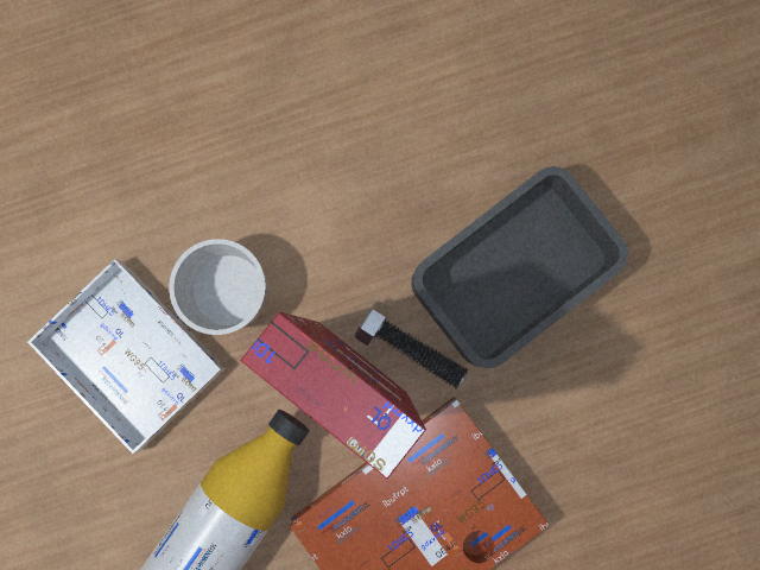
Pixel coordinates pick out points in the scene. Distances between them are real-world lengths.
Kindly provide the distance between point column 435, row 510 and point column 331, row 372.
0.264 meters

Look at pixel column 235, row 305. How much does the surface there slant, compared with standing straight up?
90 deg

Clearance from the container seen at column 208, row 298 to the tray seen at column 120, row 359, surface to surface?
0.012 meters

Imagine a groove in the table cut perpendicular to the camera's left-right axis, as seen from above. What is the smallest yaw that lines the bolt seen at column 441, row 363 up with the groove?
60 deg

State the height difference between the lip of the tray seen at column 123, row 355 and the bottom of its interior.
0.020 meters

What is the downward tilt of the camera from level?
86 deg

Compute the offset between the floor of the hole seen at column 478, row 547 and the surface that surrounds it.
0.022 meters

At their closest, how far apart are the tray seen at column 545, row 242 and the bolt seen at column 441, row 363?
0.005 meters

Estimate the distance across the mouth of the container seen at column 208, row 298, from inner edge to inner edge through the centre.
0.066 meters

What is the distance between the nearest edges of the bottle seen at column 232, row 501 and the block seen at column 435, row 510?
0.011 meters

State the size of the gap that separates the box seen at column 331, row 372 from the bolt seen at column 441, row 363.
0.009 meters

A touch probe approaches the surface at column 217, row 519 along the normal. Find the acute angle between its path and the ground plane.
83 deg

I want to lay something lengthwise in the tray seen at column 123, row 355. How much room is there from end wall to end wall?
0.120 meters

